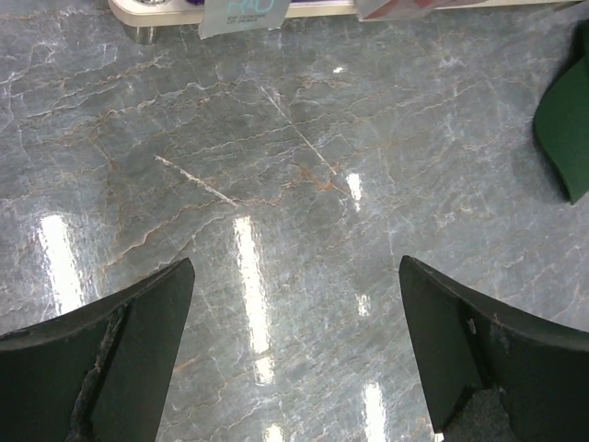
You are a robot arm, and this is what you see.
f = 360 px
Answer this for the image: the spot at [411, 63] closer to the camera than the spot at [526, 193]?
yes

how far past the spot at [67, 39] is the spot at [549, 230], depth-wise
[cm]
23.5

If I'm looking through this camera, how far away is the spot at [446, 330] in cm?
10.1

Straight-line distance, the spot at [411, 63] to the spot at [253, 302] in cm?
25.6

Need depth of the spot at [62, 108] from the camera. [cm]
21.8

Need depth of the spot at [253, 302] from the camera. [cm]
28.4

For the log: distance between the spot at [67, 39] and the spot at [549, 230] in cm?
52.7

